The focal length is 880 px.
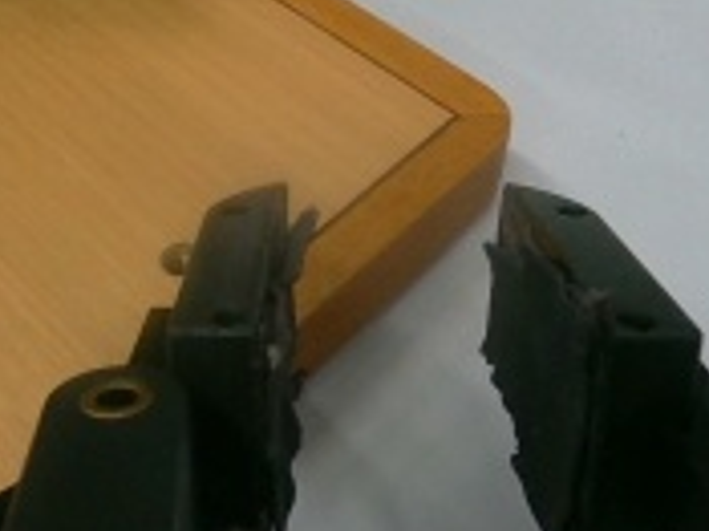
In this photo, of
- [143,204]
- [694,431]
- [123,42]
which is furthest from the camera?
[123,42]

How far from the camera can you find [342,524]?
0.131 metres

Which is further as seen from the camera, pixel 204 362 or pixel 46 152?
pixel 46 152

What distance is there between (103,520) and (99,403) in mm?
15

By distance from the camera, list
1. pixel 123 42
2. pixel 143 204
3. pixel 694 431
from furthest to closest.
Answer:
1. pixel 123 42
2. pixel 143 204
3. pixel 694 431

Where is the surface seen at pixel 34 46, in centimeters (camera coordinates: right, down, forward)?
(-5.9, -4.0, 15.7)

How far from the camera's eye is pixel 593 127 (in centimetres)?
17.5

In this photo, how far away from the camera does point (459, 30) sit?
0.625 ft

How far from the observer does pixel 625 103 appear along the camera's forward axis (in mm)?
178

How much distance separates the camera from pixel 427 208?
5.43 inches

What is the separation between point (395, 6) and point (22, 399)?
0.120 meters

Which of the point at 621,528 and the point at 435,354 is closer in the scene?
the point at 621,528

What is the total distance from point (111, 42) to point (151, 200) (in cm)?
3.9

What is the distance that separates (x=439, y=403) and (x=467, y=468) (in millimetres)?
11

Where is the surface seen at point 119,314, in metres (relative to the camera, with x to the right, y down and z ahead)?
(-0.034, 0.007, 0.125)

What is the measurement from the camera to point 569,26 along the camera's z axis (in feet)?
0.627

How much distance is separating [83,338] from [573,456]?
2.97 inches

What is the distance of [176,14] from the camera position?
0.162 m

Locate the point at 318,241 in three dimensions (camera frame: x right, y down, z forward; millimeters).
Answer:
(-6, -4, 134)

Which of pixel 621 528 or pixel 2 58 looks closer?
pixel 621 528

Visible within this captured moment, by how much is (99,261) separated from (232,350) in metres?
0.067

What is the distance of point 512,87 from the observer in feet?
0.593

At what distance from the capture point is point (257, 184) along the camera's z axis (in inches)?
5.53
